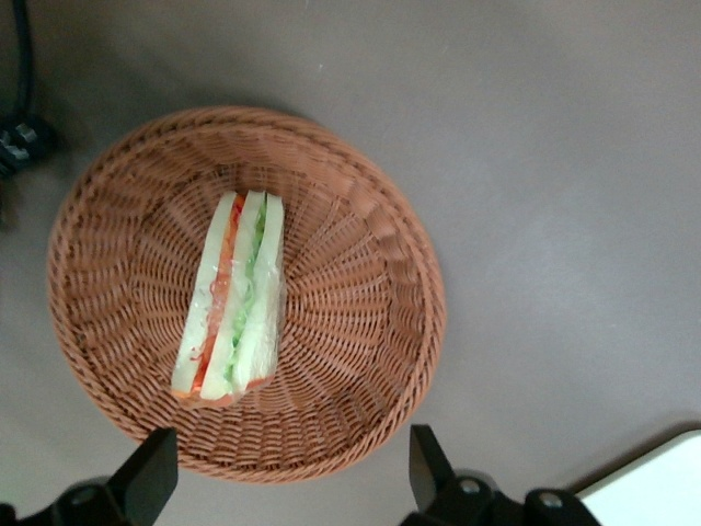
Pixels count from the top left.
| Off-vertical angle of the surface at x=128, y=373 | 28 degrees |
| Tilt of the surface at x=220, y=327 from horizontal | 48 degrees |
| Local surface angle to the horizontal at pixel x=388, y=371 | 63 degrees |
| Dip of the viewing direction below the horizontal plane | 74 degrees |
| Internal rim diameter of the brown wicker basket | 10.6 inches |
